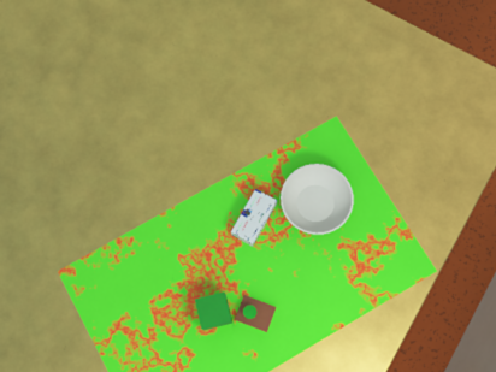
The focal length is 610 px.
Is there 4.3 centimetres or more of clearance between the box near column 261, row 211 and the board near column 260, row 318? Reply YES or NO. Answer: YES.
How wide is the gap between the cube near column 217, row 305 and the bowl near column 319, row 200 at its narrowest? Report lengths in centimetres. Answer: 17.1
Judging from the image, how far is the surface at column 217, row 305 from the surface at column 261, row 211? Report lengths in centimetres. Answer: 18.8
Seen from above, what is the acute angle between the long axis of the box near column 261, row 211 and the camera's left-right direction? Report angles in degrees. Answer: 61
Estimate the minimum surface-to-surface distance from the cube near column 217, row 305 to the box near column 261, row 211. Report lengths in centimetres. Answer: 10.0
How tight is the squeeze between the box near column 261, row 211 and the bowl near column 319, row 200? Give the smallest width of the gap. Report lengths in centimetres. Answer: 0.9
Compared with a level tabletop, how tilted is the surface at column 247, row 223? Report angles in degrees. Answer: 0
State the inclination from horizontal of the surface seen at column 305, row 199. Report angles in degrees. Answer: 1
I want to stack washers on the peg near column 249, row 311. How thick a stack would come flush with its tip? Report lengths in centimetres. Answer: 1.6
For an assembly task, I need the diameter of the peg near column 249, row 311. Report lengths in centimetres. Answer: 2.4
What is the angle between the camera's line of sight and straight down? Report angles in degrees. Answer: 16
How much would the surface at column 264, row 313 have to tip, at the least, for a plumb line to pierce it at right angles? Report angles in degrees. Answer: 0
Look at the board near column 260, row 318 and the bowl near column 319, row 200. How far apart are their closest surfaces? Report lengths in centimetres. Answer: 14.3
